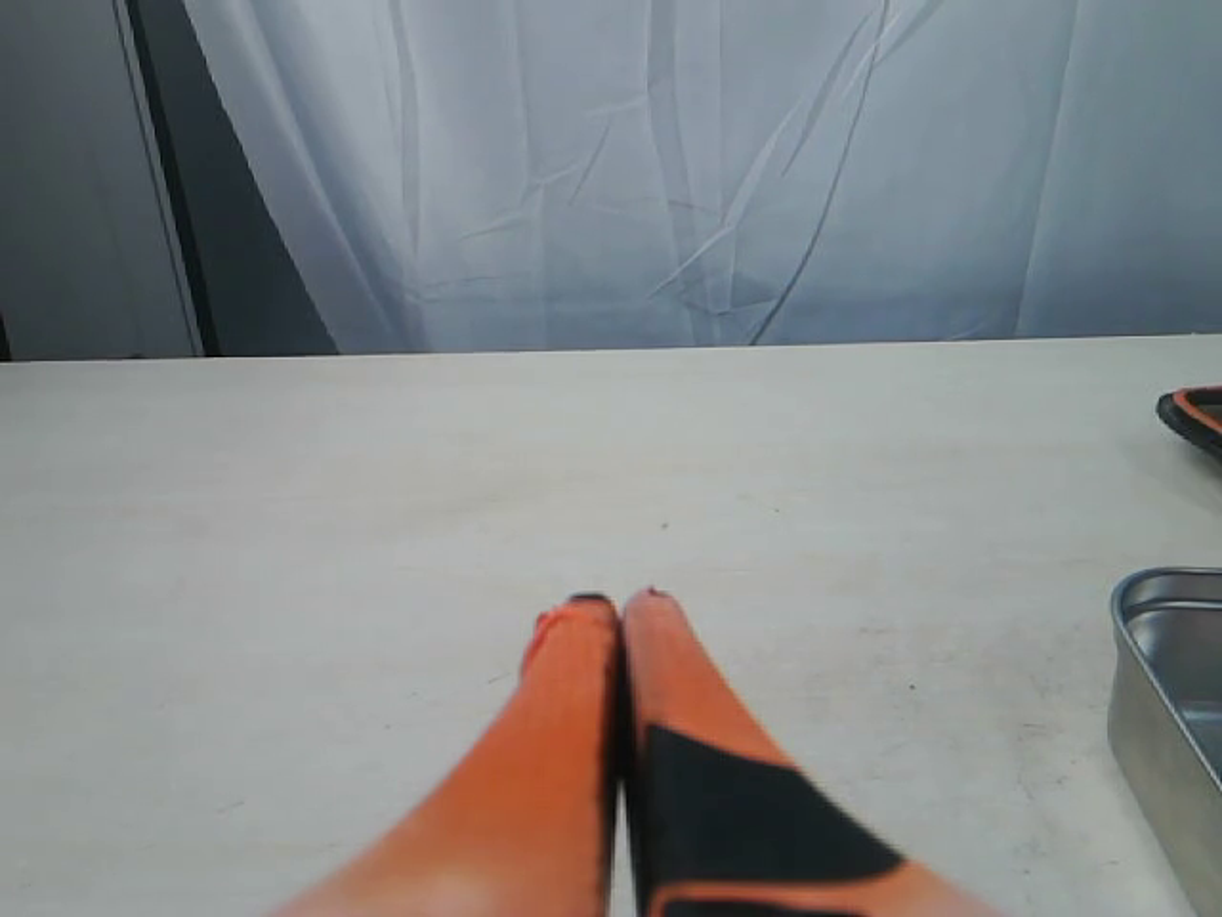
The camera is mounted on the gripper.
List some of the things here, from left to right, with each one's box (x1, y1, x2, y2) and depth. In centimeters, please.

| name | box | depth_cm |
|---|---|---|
| white plastic sheet | [187, 0, 1222, 352] | 72.7 |
| silver metal pan | [1109, 567, 1222, 917] | 29.8 |

